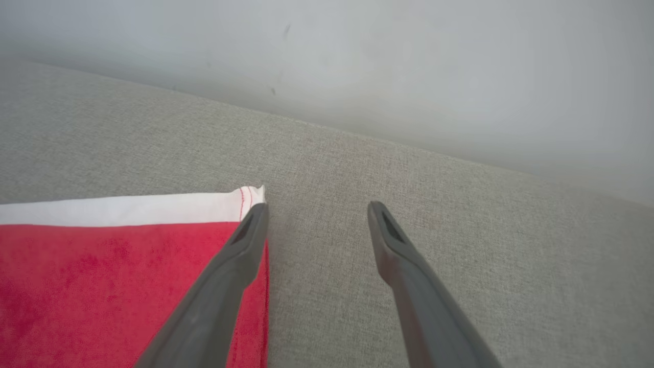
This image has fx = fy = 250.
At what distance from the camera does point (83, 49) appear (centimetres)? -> Roughly 35.1cm from the viewpoint.
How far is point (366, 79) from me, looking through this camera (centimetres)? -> Close to 28.7cm.
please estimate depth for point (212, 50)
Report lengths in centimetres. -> About 30.5cm from the camera.
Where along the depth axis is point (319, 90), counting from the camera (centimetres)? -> 31.5cm from the camera.
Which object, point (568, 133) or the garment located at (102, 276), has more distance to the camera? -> Point (568, 133), by depth.
